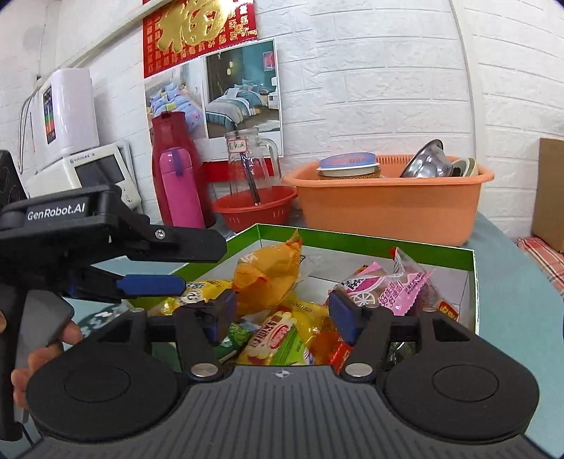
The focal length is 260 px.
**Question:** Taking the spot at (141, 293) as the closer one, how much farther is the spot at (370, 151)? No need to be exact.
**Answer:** roughly 14 in

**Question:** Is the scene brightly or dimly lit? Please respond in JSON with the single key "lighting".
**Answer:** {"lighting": "bright"}

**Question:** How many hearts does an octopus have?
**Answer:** Three hearts

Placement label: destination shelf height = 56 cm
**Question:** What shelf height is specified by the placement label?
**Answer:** The specified shelf height is 56 cm.

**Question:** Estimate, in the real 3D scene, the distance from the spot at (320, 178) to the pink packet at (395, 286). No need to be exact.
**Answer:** roughly 11 in

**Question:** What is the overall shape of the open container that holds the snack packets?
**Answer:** Rectangular box

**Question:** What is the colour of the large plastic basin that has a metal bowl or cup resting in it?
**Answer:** The large plastic basin is orange.

